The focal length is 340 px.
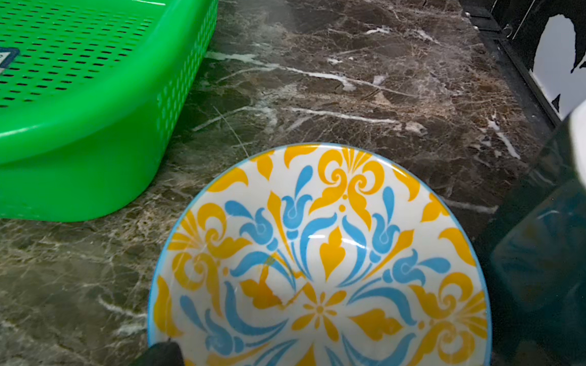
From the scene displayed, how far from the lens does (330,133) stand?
0.24 metres

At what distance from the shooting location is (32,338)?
17.1 centimetres

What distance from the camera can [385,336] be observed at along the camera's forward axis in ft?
0.52

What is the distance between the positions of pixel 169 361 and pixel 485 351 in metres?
0.10

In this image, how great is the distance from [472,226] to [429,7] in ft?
0.86

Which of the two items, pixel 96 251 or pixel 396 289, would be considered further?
pixel 96 251

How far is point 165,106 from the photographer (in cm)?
18.3

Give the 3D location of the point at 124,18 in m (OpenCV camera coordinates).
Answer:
(-0.138, -0.130, 0.304)

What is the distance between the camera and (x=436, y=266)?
146 millimetres

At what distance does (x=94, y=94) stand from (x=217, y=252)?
7.2 cm

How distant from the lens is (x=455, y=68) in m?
0.29

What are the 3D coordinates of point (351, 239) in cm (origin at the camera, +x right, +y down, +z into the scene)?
(3.2, 2.7, 17.9)

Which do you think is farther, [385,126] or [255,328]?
[385,126]

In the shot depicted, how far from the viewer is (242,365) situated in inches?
5.80

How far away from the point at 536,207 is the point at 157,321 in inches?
5.01

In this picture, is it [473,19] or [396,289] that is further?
[473,19]

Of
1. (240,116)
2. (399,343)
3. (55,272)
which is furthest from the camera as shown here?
(240,116)

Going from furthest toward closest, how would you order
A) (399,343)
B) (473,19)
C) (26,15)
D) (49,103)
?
1. (473,19)
2. (26,15)
3. (399,343)
4. (49,103)

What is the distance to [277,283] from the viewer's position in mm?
172

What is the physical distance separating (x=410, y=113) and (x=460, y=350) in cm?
17.7

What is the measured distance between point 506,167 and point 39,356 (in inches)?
10.99

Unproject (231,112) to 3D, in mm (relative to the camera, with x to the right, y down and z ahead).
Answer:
(-41, -47, 251)

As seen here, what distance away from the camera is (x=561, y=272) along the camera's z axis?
3.72 inches
